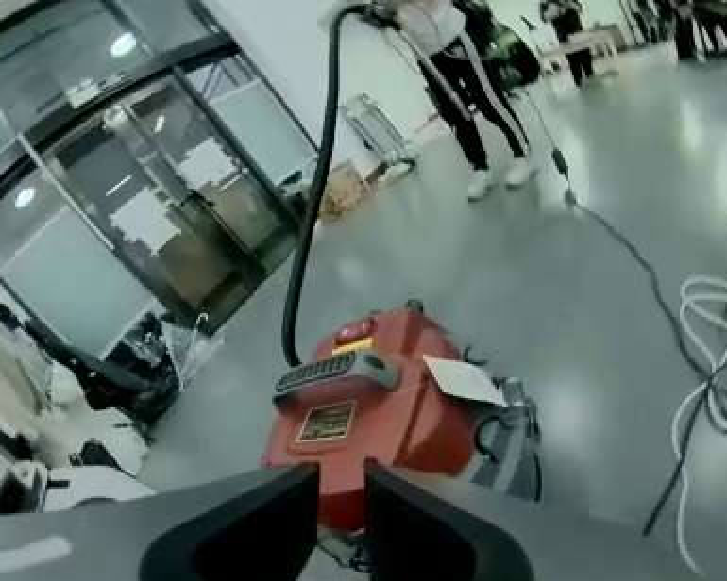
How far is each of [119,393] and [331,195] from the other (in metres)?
2.90

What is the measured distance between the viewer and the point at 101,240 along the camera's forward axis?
6.944ft

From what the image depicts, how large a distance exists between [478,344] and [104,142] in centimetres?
362.1

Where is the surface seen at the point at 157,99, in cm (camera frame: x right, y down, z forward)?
(-218.1, -216.9, 238.5)

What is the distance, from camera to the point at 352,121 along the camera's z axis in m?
3.56

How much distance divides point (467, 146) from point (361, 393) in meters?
1.56

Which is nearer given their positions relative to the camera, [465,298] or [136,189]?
[465,298]

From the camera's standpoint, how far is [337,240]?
7.680ft

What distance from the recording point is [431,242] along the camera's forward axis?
1459 mm

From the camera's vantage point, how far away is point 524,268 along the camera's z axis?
933mm

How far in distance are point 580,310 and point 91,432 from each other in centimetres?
301.7

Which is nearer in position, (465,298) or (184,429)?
(465,298)

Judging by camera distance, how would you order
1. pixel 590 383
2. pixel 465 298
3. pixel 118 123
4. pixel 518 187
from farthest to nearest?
pixel 118 123 → pixel 518 187 → pixel 465 298 → pixel 590 383

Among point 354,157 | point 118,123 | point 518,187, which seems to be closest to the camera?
point 518,187

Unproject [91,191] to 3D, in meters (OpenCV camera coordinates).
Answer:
(-2.610, -1.049, 2.040)

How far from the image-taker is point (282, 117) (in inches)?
130.33

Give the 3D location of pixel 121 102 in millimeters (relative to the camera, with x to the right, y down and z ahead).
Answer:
(-2484, -2080, 2149)

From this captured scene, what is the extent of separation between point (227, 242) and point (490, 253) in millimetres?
2742

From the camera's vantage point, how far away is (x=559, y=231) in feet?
3.18

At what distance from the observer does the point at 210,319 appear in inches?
110.47

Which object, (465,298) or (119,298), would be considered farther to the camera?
(119,298)

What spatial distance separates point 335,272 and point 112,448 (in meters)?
2.25

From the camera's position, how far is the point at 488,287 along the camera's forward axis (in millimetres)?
969
